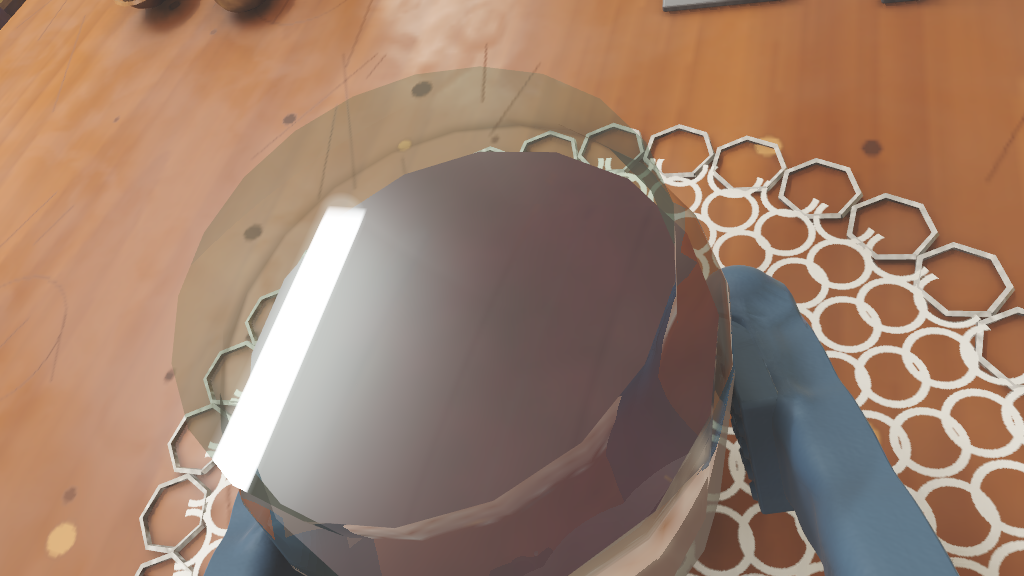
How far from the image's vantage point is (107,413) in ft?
0.71

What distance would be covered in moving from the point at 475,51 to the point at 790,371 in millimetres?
209

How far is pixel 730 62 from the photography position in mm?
228

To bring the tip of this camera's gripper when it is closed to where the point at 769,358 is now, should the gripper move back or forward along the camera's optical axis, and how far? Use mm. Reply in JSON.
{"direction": "back", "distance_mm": 34}

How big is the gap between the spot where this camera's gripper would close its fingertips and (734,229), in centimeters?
9.4

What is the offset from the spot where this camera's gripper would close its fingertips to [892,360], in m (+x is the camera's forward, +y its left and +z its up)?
(0.030, -0.094, 0.003)

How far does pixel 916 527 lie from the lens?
0.07 m

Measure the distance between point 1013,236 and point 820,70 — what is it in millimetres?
80

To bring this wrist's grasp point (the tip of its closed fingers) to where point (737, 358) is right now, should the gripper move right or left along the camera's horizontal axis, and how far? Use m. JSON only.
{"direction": "right", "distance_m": 0.033}

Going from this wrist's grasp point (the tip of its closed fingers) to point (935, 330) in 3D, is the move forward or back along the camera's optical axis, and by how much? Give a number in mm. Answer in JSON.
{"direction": "forward", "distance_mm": 30}

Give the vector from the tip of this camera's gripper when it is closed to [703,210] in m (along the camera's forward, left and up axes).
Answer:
(0.064, -0.056, 0.045)

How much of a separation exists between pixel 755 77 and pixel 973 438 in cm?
13.2

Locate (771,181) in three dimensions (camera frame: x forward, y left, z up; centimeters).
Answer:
(19.8, -8.0, 3.3)

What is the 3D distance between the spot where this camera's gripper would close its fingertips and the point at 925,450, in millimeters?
98

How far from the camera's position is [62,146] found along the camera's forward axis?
0.997 ft

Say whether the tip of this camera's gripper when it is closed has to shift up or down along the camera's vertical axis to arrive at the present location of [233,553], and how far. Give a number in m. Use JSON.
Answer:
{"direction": "down", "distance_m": 0.019}

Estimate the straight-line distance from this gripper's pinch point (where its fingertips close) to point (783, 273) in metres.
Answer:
0.09

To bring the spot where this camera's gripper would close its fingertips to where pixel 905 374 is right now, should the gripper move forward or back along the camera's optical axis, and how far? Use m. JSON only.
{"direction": "forward", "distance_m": 0.028}

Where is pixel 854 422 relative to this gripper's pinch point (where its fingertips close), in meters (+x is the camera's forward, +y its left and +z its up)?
(-0.050, -0.042, 0.004)

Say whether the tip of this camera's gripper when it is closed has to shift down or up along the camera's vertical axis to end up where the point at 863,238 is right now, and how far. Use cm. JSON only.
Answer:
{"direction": "up", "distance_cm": 3.5}
